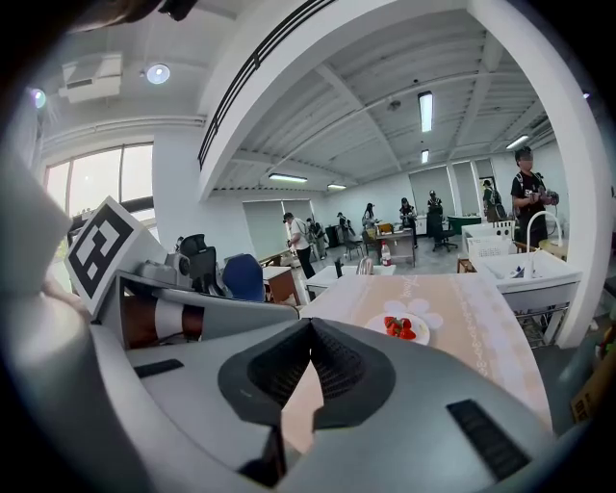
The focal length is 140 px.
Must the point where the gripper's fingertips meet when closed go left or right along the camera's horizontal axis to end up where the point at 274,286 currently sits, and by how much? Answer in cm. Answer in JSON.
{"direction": "left", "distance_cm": 46.5}

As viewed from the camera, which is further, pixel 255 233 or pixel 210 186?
pixel 255 233

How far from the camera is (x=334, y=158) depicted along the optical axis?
342.0 centimetres

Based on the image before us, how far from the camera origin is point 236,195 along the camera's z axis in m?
3.84

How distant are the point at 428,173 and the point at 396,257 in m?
3.75

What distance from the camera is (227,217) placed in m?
3.69

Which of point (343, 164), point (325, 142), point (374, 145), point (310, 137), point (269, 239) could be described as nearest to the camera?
point (310, 137)

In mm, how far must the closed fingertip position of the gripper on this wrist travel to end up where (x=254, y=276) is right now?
1506

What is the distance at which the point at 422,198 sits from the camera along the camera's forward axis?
4.35 meters

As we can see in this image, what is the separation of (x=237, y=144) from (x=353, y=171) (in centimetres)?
394.4

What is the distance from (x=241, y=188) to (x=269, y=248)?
2.04 metres

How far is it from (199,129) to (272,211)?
11.584ft

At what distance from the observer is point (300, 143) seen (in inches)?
97.69

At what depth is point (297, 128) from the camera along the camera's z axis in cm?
200.8

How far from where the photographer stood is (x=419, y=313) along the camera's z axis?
31.6 cm

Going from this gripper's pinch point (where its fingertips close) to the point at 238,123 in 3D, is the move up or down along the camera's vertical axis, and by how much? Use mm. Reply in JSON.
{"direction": "up", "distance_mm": 1532}

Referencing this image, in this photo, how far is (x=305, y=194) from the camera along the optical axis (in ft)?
16.55

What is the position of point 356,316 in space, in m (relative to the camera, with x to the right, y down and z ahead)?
(0.134, 0.205, 0.394)

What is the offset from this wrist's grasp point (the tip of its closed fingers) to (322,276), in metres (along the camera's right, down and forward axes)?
(0.115, 0.219, 1.191)

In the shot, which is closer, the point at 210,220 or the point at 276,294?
the point at 276,294

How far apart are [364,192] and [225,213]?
4535mm

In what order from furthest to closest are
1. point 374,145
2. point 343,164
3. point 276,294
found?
point 343,164
point 374,145
point 276,294

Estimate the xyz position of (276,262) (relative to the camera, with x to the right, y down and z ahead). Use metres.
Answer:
(-0.965, 0.437, 4.007)

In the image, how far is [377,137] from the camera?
2579 millimetres

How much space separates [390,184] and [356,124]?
10.259ft

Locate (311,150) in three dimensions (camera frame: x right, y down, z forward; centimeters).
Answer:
(0.8, -213.1, 286.9)

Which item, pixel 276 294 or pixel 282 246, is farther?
pixel 282 246
